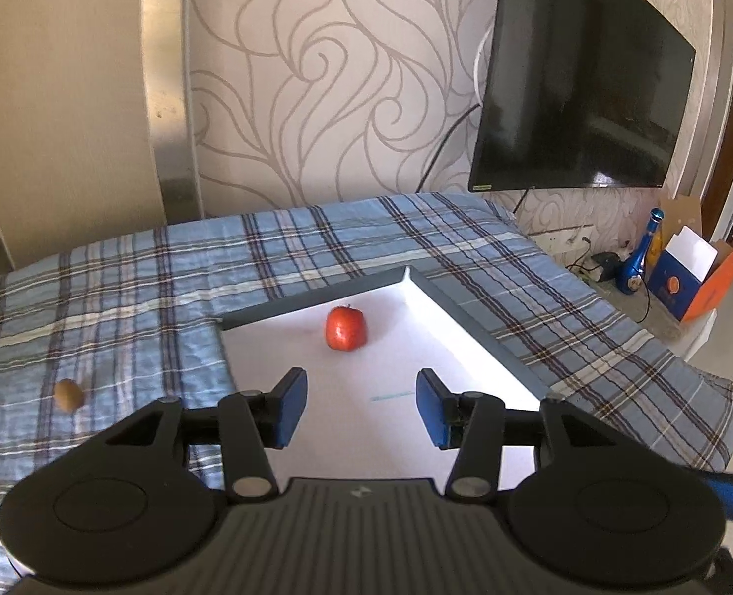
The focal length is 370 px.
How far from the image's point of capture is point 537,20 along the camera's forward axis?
1.443ft

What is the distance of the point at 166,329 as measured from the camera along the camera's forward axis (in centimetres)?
29.2

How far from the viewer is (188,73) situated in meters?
0.385

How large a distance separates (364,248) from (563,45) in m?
0.543

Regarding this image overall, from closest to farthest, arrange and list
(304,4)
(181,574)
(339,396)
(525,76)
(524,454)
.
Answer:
1. (181,574)
2. (524,454)
3. (339,396)
4. (304,4)
5. (525,76)

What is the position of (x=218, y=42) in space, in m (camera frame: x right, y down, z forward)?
(-0.200, -0.346, 0.387)

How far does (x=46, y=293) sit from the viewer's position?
29.7cm

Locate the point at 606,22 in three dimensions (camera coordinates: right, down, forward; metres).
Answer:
(0.496, -0.559, 0.476)

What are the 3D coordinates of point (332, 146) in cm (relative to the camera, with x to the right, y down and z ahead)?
(-5.4, -24.2, 56.0)

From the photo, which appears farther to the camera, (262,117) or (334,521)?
(262,117)

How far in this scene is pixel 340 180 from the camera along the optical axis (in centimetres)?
60.2

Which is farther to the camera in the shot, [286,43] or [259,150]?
[259,150]

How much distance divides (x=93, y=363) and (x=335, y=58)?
0.504 meters

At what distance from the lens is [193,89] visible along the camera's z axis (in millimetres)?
414

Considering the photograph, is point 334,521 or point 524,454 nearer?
point 334,521

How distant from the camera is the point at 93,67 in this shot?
0.969 ft

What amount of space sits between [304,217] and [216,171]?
191 mm

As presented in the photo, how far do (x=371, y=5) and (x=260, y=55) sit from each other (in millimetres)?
185

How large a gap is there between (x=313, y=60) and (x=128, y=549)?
57.1 centimetres

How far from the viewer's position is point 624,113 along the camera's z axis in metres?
0.659

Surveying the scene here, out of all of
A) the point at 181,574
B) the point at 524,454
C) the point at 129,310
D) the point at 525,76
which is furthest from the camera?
the point at 525,76

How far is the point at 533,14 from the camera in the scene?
0.429 m

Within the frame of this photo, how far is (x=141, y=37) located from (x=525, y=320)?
1.784ft
